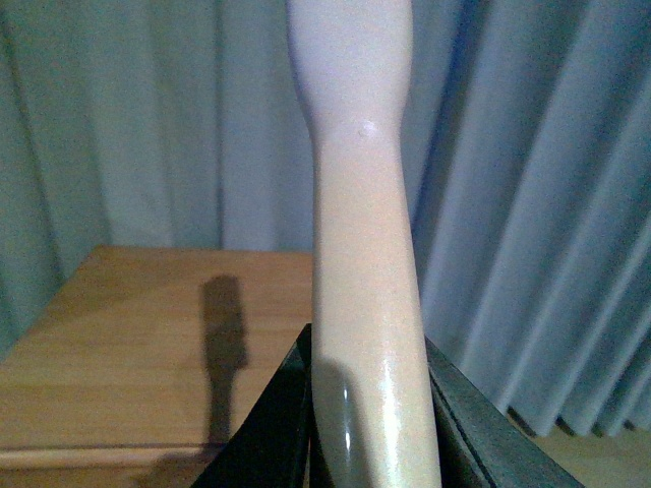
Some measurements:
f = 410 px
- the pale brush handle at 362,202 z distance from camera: 3.6 inches
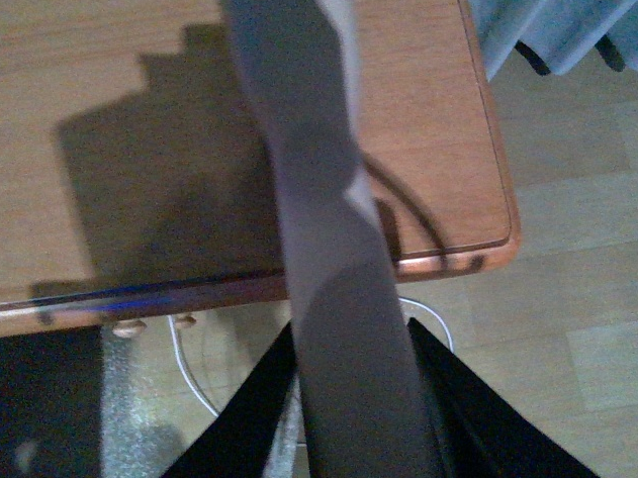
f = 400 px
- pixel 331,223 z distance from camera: 3.5 inches
